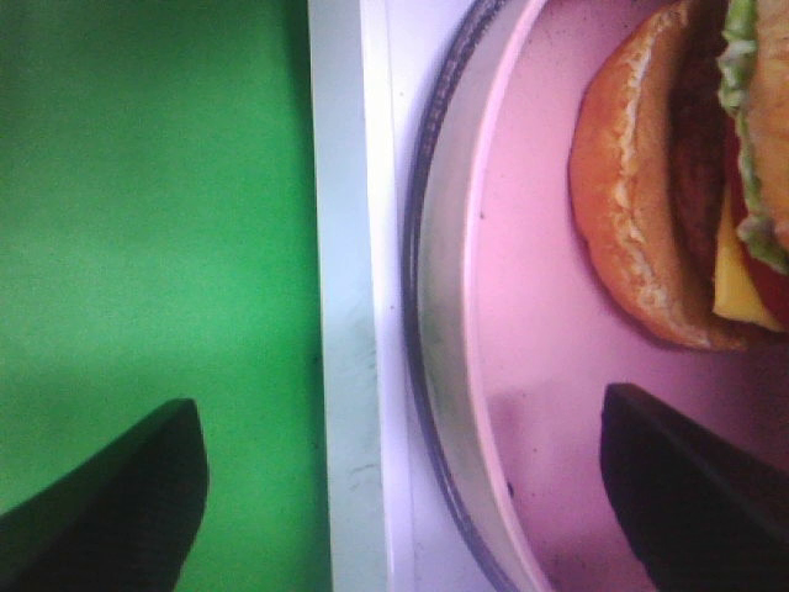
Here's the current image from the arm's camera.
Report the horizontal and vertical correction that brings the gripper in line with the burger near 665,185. right by 7.0 cm / up by 4.0 cm
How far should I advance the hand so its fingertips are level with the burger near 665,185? 7.1 cm
